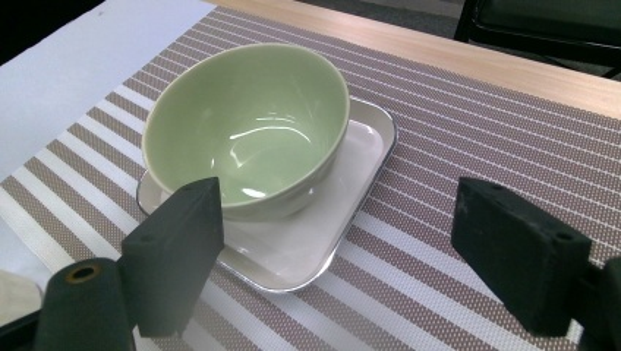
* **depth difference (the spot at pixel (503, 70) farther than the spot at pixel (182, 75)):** 82 mm
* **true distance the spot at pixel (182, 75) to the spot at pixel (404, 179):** 164 mm
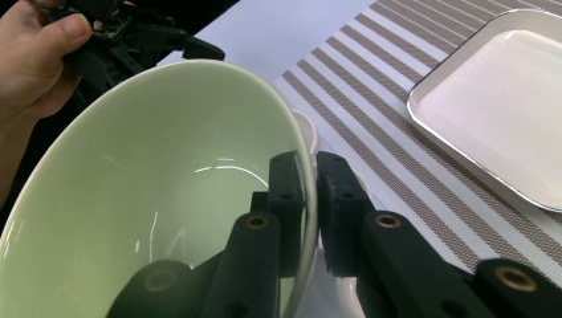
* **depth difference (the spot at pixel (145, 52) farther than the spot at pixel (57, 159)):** 166 mm
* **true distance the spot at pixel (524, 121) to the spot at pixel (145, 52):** 340 mm
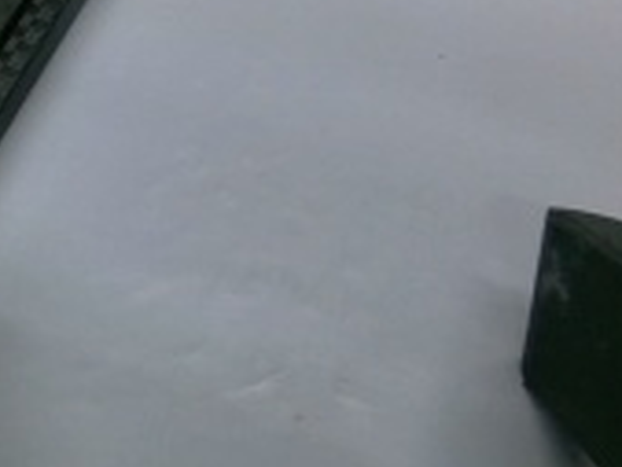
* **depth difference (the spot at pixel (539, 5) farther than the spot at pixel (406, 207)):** 21 mm
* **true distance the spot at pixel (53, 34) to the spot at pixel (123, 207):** 30 mm
